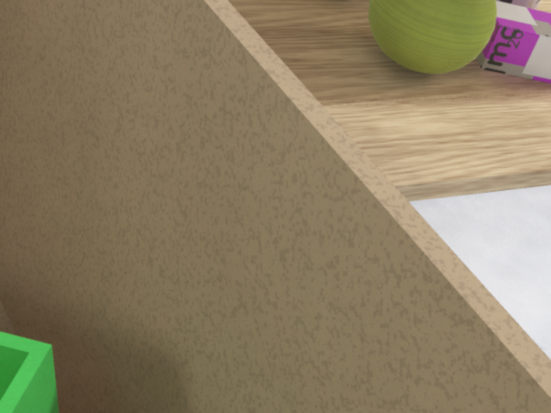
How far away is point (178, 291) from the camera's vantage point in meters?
0.26

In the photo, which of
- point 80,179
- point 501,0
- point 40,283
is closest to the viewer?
point 80,179

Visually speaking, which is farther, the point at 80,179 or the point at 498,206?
the point at 498,206

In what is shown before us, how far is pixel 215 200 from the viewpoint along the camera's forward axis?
0.24 m

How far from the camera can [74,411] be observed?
32.9 centimetres

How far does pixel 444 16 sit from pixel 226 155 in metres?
0.35

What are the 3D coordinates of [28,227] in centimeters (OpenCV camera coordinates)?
(-8.1, 0.7, 34.6)

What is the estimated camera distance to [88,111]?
0.29 meters

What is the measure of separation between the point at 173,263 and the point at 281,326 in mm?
48

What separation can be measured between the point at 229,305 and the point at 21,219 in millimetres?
134

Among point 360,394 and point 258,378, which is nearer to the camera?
point 360,394

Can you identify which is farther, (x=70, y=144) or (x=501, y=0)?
(x=501, y=0)

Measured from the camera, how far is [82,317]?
31.5cm

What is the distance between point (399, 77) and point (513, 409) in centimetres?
43.8

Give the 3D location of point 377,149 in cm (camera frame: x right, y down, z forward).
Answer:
(5.1, -2.8, 52.3)

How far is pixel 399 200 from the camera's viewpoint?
193 millimetres

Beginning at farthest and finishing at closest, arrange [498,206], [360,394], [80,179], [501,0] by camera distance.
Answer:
[501,0]
[498,206]
[80,179]
[360,394]

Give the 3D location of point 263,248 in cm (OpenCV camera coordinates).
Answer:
(-0.2, 0.9, 22.5)

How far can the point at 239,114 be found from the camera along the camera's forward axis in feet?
0.75

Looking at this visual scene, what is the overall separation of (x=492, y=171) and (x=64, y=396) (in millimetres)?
281

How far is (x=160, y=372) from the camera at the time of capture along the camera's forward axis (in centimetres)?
27.4

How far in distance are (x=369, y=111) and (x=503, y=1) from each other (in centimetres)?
17.2

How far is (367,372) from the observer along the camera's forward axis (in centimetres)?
19.9
